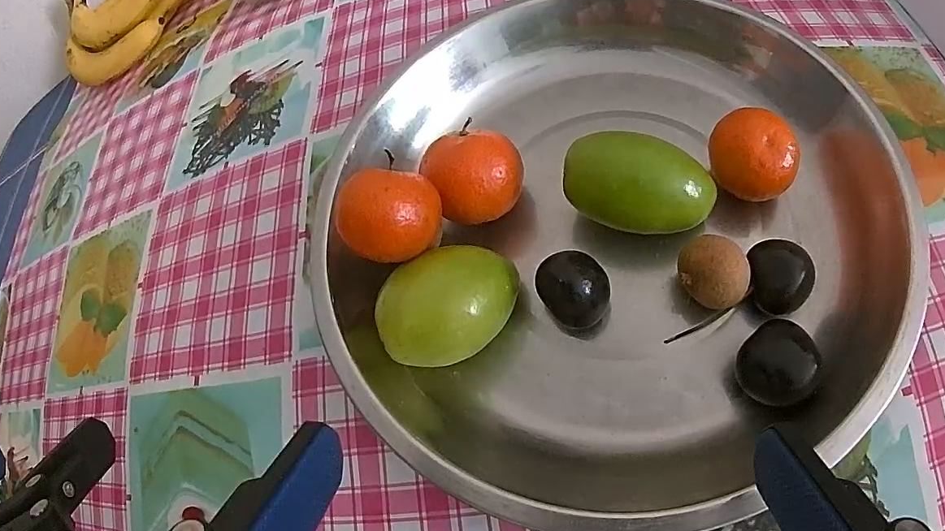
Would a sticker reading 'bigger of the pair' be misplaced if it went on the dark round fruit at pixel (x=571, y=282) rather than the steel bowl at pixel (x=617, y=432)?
Yes
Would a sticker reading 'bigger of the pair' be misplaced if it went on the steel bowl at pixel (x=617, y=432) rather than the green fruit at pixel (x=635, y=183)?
No
